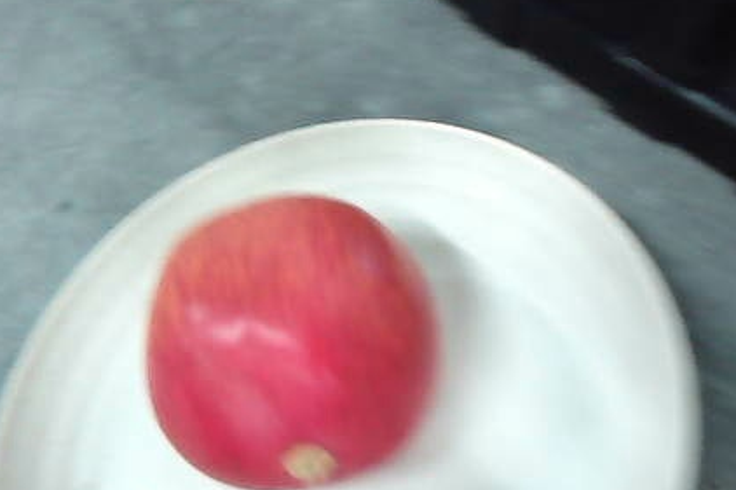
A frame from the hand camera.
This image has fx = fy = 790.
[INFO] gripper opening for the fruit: 7.1 centimeters
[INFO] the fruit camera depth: 17.9 centimeters
